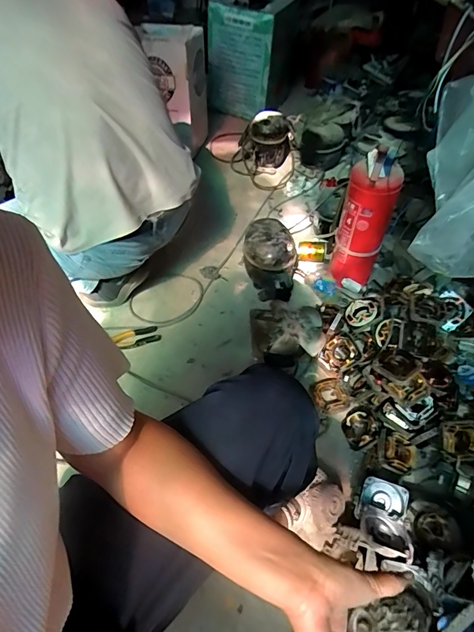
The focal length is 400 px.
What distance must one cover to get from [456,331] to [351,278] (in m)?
0.31

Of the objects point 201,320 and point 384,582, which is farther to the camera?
point 201,320

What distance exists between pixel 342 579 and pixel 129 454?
22.5cm

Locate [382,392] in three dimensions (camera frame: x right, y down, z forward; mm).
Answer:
(330, 175, 898)

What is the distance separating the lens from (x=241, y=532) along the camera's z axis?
36.0cm

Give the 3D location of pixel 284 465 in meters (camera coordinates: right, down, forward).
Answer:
(0.052, 0.165, 0.435)

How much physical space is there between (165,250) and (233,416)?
954 millimetres

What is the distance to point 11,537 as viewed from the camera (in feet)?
0.79

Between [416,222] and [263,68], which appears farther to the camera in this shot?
[263,68]

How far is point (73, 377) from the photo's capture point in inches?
10.95

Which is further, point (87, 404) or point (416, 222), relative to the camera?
point (416, 222)

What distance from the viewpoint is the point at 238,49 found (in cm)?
161.7

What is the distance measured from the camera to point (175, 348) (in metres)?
1.07

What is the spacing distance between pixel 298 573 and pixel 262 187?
141.1cm

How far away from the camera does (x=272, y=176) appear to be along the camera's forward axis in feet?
5.19

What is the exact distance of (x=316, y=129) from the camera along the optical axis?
1.44m

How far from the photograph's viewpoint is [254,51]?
1.58 metres

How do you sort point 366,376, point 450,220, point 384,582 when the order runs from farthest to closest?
point 366,376
point 450,220
point 384,582

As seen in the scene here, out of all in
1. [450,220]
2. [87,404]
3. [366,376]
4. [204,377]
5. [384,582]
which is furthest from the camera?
[204,377]

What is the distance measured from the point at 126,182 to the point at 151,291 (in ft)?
1.35

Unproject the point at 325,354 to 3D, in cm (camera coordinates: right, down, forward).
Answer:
(22.5, 9.8, 100.4)

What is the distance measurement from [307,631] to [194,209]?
1244 mm

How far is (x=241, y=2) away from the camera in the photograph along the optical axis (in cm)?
155.7
